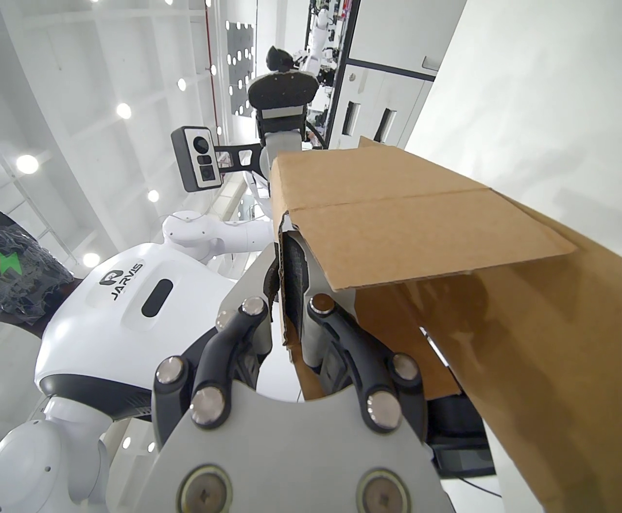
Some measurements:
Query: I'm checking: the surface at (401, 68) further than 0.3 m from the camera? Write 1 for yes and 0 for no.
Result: 1
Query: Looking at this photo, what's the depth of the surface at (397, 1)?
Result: 0.586 m
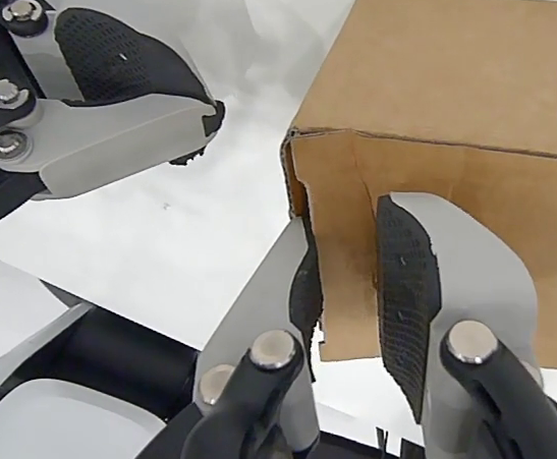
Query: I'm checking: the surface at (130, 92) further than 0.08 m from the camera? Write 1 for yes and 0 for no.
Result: 1
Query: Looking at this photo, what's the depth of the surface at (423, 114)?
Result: 0.095 m
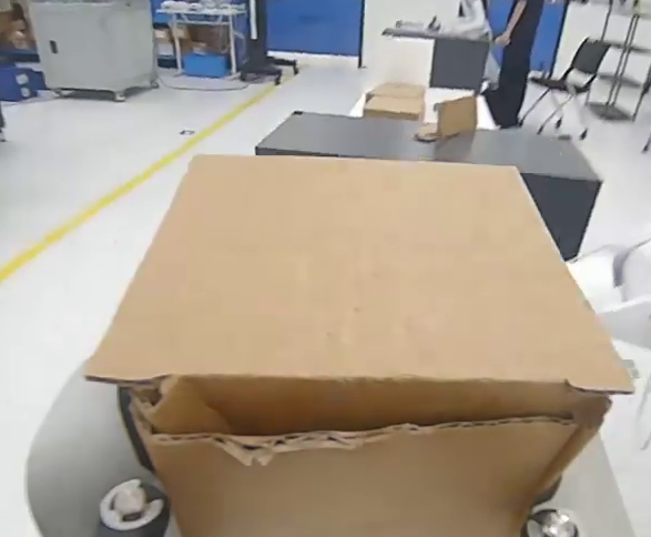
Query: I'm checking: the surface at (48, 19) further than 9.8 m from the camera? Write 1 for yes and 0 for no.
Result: 0
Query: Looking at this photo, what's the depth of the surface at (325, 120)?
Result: 1.466 m
